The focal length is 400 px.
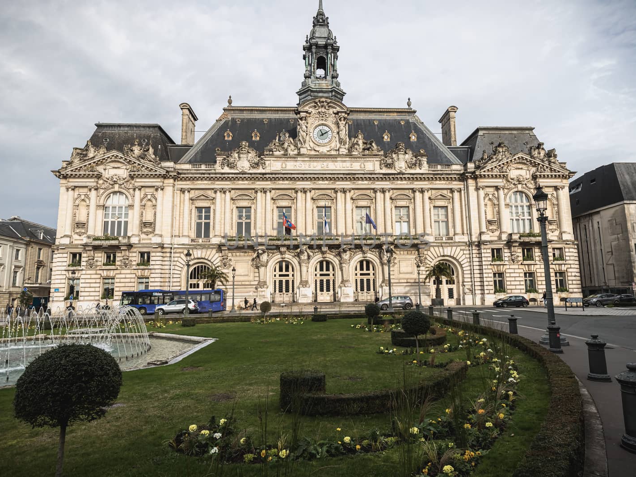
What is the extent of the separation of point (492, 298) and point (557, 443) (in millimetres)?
43174

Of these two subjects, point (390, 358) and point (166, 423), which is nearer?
point (166, 423)

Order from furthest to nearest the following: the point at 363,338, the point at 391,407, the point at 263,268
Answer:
the point at 263,268 > the point at 363,338 > the point at 391,407

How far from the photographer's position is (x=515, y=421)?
7591 millimetres

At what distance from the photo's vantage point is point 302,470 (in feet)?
19.5

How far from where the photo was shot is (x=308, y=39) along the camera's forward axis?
52.6 m

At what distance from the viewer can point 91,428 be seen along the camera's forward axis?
8.20m

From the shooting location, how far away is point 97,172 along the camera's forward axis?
45219mm

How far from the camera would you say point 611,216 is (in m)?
51.1

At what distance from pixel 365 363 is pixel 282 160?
3668cm

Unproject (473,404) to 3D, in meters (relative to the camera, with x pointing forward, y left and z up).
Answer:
(7.87, -3.10, -3.30)

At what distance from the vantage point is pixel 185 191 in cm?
4641

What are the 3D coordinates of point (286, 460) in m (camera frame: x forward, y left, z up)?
(5.54, 0.44, -3.08)

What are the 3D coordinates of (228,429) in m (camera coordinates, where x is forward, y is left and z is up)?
(7.02, 1.56, -3.35)

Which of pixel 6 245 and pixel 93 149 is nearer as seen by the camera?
pixel 93 149

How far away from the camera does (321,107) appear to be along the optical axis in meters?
47.2

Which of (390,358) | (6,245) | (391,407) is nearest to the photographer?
(391,407)

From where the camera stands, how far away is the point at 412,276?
4567 cm

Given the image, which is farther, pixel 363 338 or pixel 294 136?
pixel 294 136

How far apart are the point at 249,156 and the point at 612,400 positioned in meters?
43.0

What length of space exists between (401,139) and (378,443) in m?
48.0

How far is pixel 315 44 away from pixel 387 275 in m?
31.4

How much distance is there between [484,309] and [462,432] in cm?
3606
